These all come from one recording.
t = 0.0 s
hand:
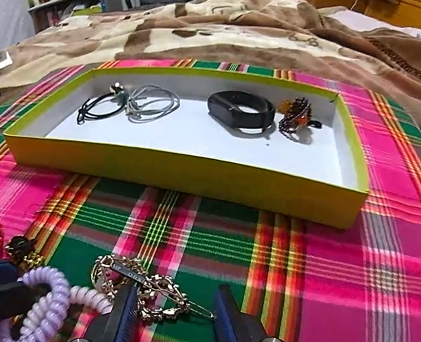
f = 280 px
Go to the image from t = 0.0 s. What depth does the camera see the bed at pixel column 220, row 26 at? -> 92 centimetres
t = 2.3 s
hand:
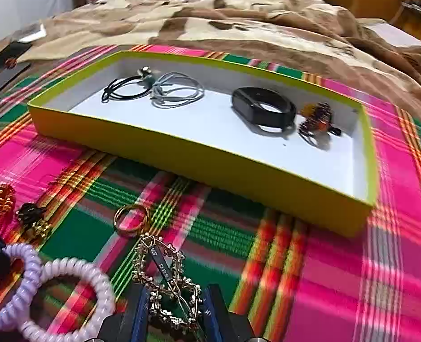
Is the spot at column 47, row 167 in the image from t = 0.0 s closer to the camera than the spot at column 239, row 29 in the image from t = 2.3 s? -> Yes
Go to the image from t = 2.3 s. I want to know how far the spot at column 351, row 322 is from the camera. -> 12 centimetres
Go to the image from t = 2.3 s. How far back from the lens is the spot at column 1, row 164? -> 19 centimetres
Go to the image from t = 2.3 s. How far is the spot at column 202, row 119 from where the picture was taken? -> 24 centimetres
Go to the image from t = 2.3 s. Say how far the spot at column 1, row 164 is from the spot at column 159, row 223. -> 16 centimetres
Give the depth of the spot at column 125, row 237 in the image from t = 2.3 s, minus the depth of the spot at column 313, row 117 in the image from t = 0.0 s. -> -12 centimetres
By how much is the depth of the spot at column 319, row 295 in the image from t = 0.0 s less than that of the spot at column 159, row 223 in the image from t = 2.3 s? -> 3 centimetres
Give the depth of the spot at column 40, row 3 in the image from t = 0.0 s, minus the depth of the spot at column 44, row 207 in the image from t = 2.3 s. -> 165 centimetres
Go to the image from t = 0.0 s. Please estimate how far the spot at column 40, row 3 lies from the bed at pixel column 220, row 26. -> 202 centimetres
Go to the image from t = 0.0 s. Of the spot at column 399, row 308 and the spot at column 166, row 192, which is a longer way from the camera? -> The spot at column 166, row 192
